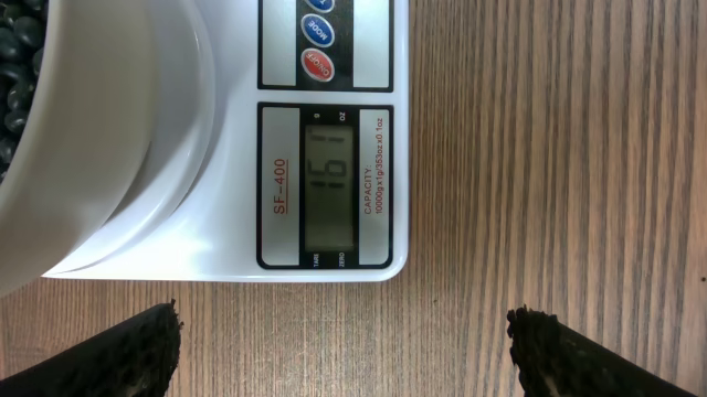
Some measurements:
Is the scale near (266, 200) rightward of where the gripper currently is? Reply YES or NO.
NO

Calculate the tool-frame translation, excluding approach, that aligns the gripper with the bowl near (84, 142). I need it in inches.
2 left, then 2 up

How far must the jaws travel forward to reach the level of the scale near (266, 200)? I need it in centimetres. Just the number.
6

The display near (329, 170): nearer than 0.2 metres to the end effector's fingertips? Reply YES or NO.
YES

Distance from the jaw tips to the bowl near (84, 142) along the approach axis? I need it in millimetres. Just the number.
6

